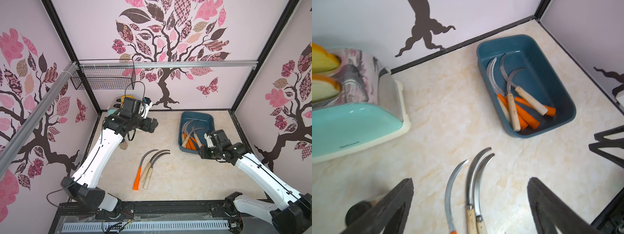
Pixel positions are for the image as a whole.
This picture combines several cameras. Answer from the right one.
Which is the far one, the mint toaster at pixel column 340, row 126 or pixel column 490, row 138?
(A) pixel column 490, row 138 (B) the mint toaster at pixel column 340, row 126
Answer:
(A) pixel column 490, row 138
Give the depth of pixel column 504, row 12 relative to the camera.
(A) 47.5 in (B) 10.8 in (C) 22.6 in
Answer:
(C) 22.6 in
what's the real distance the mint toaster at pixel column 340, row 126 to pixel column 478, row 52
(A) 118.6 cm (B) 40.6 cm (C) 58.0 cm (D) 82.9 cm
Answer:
(B) 40.6 cm
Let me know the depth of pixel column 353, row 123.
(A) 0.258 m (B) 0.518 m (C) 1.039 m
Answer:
(A) 0.258 m
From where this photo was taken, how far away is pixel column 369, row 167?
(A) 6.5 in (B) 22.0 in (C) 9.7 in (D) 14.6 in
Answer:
(D) 14.6 in
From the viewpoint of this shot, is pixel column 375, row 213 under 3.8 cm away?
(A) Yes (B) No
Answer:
(B) No
